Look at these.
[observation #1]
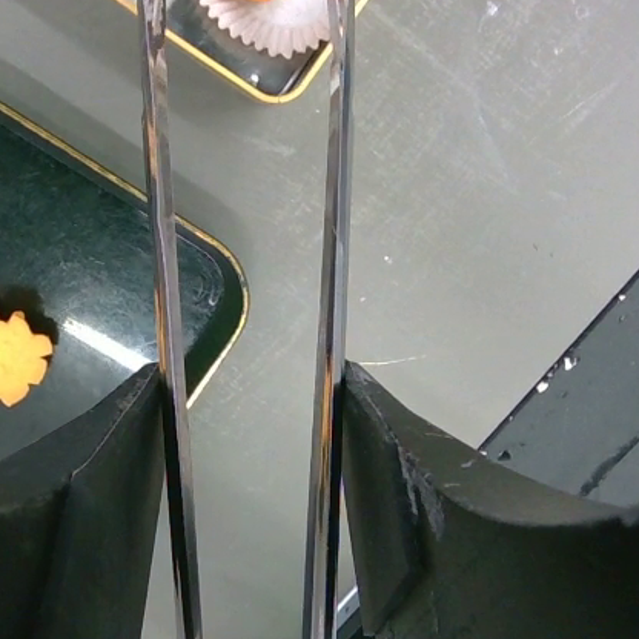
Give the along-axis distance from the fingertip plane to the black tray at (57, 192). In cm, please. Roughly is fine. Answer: About 11 centimeters.
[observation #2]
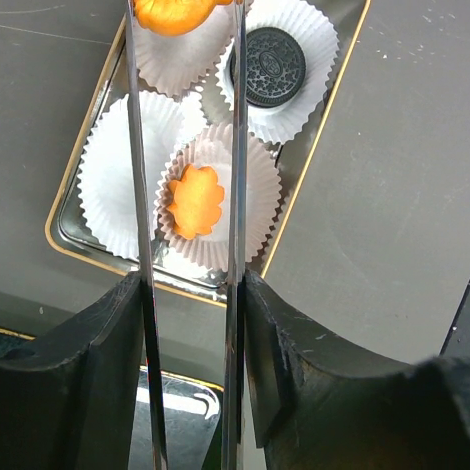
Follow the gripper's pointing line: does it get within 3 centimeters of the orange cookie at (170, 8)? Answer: No.
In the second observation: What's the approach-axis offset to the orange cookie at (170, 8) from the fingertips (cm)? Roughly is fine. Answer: About 11 centimeters.
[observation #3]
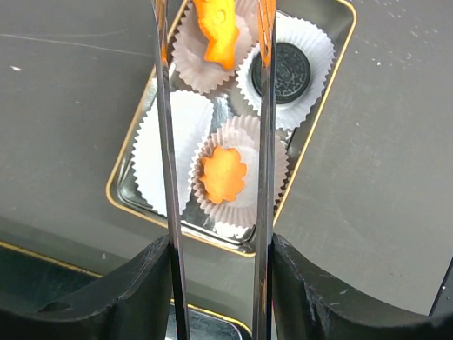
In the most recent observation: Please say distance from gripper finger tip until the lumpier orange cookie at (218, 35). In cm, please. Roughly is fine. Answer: About 17 centimeters.
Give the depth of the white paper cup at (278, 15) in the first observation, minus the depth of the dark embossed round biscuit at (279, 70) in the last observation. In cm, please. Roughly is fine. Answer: -4 centimeters.
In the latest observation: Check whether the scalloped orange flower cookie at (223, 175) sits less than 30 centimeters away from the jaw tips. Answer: Yes.
